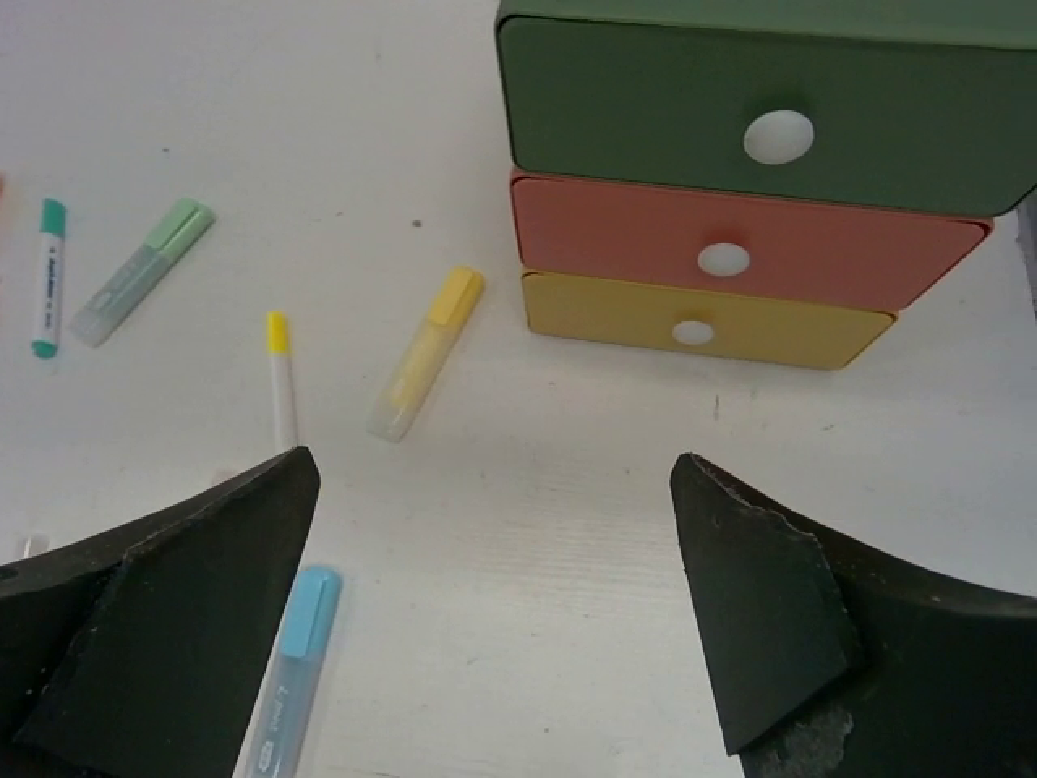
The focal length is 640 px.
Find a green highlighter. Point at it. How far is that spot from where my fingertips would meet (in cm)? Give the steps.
Where the fingertips would meet: pixel (492, 469), depth ~ 14.9 cm
Green highlighter: pixel (188, 218), depth ~ 42.7 cm
Ahead = object depth - fingertip depth = 42.7 - 14.9 = 27.8 cm
Right of the fingertips ~ -21.8 cm
Down from the fingertips ~ -13.9 cm
Distance = sqrt(ahead**2 + right**2 + down**2) = sqrt(27.8**2 + (-21.8)**2 + (-13.9)**2) = 38.0 cm
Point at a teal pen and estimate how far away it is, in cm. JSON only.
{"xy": [311, 608], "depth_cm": 33.0}
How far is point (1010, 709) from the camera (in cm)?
5.4
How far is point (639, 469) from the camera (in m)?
0.36
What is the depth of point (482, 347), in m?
0.39
